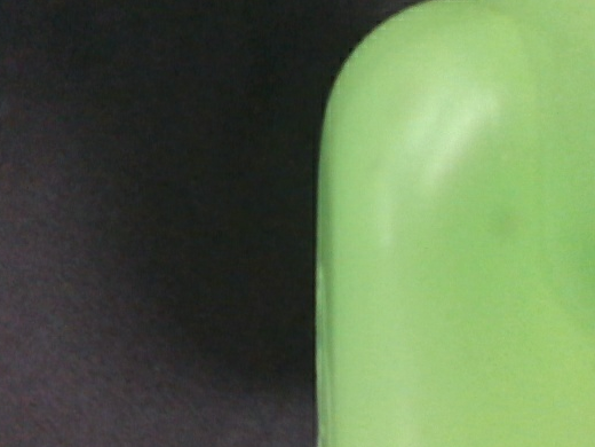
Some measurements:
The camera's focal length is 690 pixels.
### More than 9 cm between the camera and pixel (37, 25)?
yes

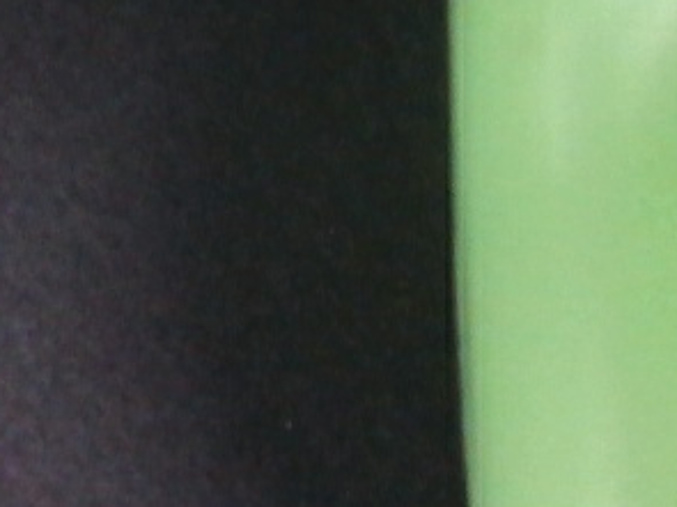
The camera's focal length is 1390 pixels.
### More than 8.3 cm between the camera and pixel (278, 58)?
yes

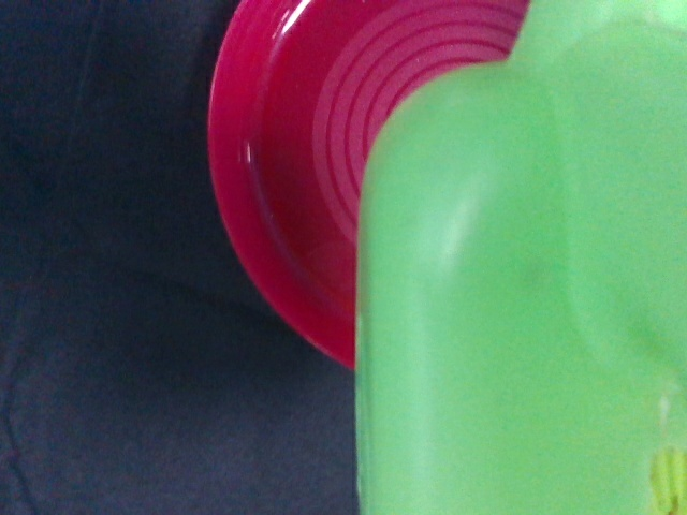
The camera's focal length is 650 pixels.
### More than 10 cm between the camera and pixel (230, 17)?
yes

